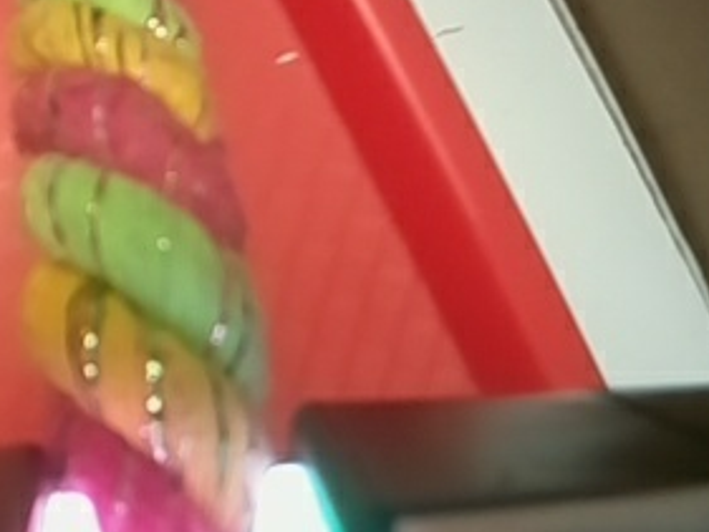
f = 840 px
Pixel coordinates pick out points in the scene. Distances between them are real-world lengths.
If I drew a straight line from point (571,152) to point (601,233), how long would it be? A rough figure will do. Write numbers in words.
Nineteen millimetres.
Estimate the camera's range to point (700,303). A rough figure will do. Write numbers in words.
Two hundred three millimetres.
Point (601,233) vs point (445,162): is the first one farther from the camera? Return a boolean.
True
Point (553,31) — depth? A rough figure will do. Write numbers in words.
One hundred eighty-eight millimetres.
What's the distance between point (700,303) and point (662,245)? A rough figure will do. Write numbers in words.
Seventeen millimetres.
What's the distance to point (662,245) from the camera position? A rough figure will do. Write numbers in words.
One hundred ninety-nine millimetres.
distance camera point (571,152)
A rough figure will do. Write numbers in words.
One hundred ninety millimetres.
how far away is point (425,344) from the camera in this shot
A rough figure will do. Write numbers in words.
One hundred seventy-five millimetres.
